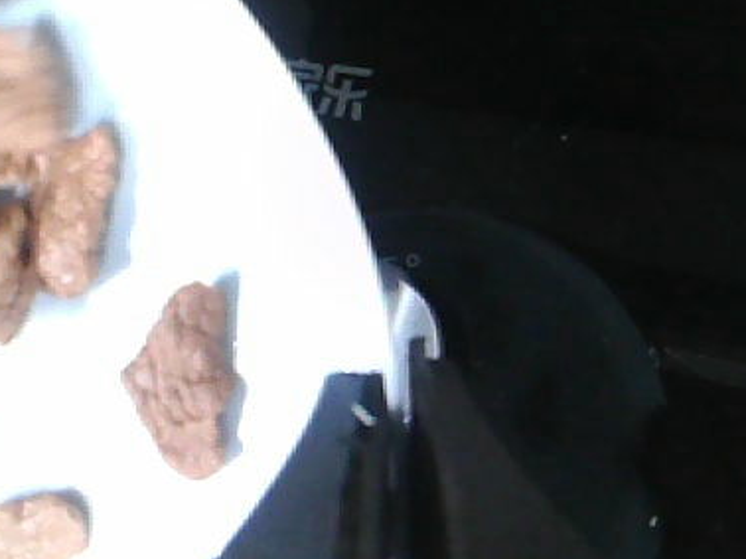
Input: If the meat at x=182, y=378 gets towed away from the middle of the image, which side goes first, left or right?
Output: Left
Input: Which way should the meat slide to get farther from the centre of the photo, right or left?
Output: Left
